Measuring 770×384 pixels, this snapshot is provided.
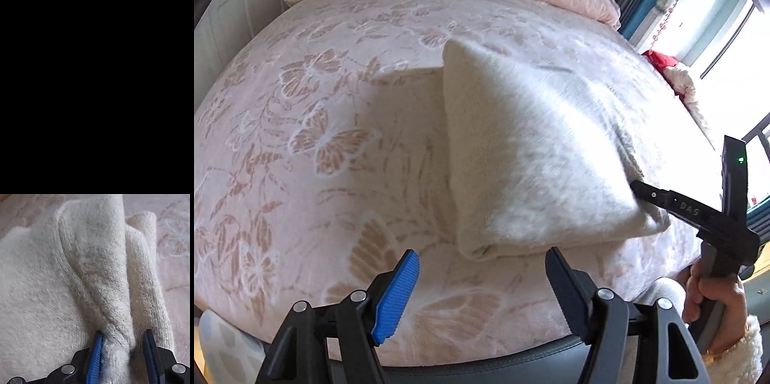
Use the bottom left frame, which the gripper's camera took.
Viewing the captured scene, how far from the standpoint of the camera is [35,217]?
0.41 metres

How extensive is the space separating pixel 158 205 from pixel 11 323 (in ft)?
0.76

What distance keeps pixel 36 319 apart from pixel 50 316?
0.01 metres

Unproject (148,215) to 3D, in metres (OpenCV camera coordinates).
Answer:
(0.059, -0.086, 0.183)

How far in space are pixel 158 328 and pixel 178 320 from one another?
3.0 cm

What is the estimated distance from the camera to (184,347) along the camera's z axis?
119 mm

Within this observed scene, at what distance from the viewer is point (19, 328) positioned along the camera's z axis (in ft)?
0.50

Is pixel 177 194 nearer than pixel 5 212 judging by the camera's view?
Yes

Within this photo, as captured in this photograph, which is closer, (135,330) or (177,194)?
(135,330)

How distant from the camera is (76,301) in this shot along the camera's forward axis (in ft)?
0.46

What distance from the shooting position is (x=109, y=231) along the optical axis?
14.5 centimetres

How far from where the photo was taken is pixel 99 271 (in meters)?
0.14

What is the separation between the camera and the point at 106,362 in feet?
0.36

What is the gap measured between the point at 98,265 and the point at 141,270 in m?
0.03

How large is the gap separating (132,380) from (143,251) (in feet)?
0.33

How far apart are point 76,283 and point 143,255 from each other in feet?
0.20

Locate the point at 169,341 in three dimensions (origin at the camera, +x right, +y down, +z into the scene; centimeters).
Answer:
(5.1, 3.7, 11.0)

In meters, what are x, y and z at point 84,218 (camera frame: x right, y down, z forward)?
(-0.012, -0.069, 0.164)

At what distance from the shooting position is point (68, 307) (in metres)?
0.14

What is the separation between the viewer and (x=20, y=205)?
0.56 m

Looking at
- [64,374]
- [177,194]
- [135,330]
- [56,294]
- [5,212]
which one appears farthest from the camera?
[5,212]

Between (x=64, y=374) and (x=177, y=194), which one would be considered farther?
(x=177, y=194)

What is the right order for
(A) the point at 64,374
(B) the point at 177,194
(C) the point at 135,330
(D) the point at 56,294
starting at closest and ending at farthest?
(A) the point at 64,374, (C) the point at 135,330, (D) the point at 56,294, (B) the point at 177,194
